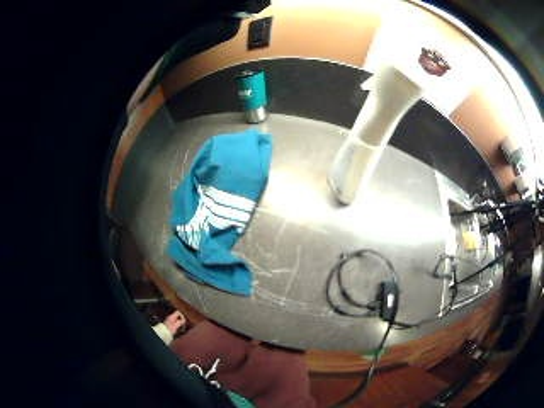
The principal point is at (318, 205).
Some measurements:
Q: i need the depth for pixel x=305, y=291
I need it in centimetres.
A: 23.5
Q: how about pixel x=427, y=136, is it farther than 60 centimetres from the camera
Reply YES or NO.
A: NO
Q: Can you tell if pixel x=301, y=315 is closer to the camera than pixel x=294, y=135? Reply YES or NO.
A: YES
